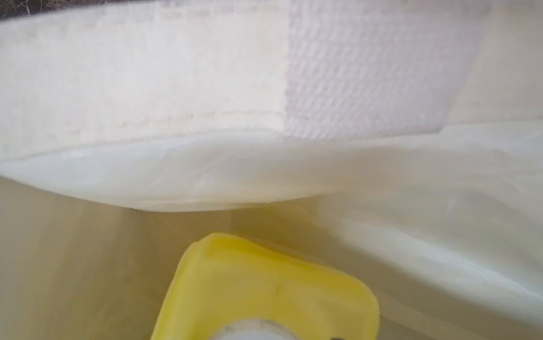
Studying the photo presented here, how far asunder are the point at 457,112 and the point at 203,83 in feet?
0.179

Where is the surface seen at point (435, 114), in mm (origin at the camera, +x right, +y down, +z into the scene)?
(36, -11, 81)

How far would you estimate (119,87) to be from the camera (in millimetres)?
73

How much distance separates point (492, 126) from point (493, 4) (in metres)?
0.029

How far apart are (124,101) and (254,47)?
0.030 m

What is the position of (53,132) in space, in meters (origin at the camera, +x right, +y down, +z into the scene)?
(-0.048, -0.008, 0.078)

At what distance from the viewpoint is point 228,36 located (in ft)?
0.218

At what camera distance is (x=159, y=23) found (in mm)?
65

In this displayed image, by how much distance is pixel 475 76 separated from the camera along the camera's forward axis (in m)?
0.074

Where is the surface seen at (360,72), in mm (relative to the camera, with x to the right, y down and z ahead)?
(17, -17, 71)

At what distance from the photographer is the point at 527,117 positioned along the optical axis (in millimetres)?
84

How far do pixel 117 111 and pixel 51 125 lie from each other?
0.015 metres

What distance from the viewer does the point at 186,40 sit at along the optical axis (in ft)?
0.220

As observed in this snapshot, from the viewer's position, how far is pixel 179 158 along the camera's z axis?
0.091 metres

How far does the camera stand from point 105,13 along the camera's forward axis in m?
0.064

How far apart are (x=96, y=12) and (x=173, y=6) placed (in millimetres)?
15

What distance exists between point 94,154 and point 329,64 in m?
0.056

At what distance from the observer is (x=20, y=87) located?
0.235 feet
